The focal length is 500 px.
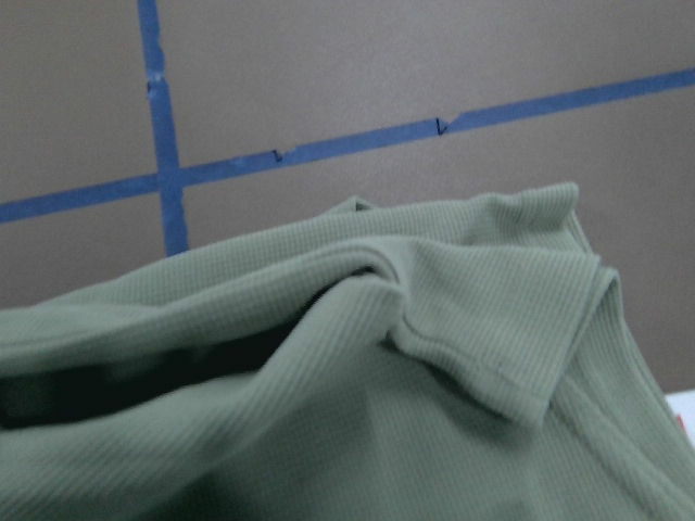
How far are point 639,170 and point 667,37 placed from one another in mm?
92

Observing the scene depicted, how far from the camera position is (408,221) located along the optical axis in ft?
0.663

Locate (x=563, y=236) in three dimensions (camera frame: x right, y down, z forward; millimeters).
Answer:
(88, -9, 207)

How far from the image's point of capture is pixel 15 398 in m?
0.161

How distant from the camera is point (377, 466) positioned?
0.537ft

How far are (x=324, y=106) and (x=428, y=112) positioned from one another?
0.162 feet

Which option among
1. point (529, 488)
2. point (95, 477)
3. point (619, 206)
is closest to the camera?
point (95, 477)

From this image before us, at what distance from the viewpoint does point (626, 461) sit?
0.170 metres

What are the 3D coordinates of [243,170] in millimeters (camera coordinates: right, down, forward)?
(-47, -39, 224)

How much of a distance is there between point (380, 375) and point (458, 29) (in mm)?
189

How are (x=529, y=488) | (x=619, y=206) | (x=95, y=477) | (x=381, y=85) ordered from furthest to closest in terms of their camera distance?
(x=381, y=85)
(x=619, y=206)
(x=529, y=488)
(x=95, y=477)

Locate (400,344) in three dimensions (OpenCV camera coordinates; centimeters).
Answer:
(1.8, 3.0, 17.5)

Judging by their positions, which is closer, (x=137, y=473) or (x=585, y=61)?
(x=137, y=473)

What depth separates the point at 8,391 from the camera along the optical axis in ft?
0.526

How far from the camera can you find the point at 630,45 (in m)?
0.261

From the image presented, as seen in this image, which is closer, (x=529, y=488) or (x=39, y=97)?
(x=529, y=488)

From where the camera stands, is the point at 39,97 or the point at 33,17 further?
the point at 33,17

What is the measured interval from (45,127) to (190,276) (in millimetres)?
119

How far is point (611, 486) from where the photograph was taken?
167 millimetres

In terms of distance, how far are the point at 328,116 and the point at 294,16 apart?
0.229ft

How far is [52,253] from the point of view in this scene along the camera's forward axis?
0.205 m

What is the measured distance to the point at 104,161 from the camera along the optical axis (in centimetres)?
22.4

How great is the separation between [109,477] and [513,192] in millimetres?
181
